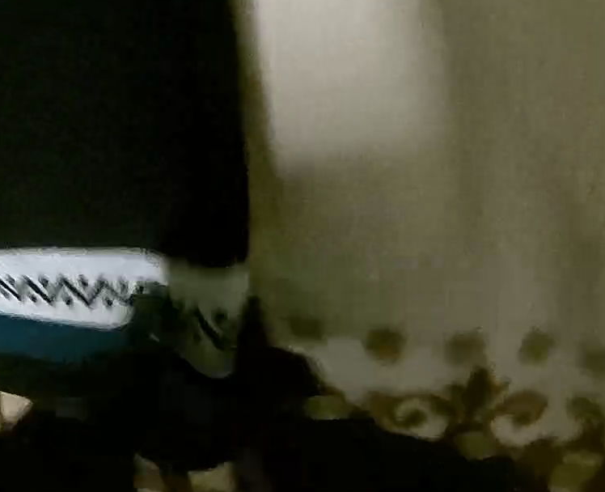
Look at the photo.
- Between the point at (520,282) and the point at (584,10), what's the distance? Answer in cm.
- Best guess: 5.6 cm.
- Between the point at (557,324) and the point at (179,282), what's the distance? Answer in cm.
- Best guess: 8.8 cm.
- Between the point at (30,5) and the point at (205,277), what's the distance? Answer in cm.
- Best guess: 7.7 cm.
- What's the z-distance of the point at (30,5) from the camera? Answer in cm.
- It's roughly 9.4 cm from the lens.
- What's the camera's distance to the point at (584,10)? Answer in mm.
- It's about 74 mm away.
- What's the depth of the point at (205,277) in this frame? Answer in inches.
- Roughly 4.3 in.
